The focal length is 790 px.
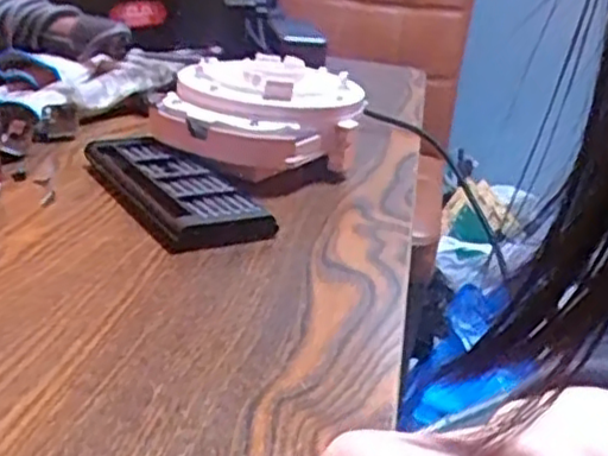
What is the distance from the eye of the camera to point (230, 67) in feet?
1.935

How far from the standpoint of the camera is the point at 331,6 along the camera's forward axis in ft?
4.298

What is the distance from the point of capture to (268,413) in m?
0.311

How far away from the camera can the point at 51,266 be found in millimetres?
410

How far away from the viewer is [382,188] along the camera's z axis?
56.8 centimetres

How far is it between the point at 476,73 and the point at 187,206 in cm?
126.7

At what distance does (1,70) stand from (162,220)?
0.291 m

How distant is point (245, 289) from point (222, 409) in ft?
0.345

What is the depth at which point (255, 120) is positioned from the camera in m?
0.523

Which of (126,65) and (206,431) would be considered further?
(126,65)

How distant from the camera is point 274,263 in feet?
1.447

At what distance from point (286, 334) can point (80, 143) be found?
1.008 ft

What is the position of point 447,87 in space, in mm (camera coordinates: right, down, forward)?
(265, -260, 1464)

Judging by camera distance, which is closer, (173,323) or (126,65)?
(173,323)

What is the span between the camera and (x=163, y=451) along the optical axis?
282 mm

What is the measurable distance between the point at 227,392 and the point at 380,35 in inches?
44.21

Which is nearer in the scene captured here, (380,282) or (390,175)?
(380,282)

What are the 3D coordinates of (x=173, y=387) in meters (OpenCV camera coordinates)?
(-0.053, 0.065, 0.319)

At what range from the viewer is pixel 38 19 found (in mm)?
679

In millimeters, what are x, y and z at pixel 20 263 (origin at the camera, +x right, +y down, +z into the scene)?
(-148, 18, 408)

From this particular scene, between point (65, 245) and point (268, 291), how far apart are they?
0.117 metres

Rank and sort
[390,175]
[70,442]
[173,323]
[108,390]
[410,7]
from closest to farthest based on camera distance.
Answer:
[70,442]
[108,390]
[173,323]
[390,175]
[410,7]

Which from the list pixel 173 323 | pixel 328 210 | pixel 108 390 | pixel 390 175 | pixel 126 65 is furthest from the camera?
pixel 126 65
